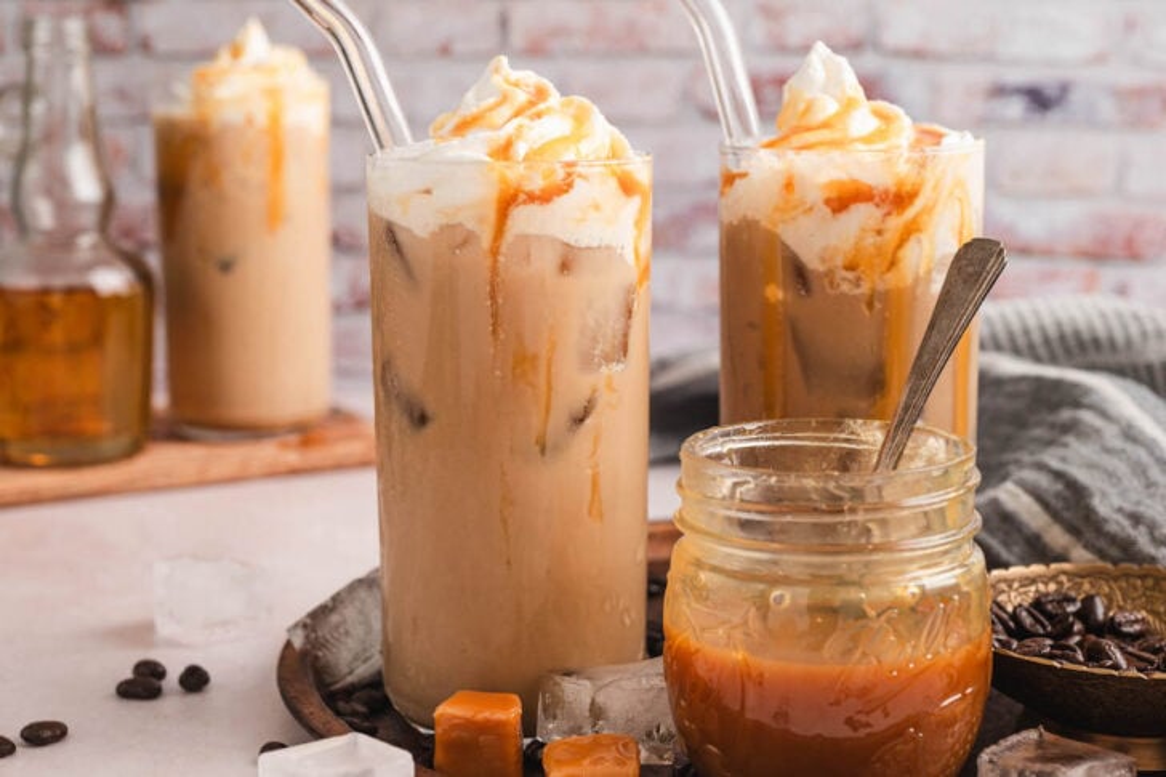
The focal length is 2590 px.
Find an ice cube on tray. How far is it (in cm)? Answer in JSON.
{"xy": [611, 707], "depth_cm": 63.4}
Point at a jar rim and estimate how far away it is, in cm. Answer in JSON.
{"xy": [825, 434], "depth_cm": 64.1}
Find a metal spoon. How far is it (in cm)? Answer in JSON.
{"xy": [942, 337], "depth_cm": 63.3}
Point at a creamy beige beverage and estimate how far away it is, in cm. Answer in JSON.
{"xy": [508, 394], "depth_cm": 63.4}
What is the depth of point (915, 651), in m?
0.591
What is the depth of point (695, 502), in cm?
60.9
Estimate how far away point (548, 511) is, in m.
0.642
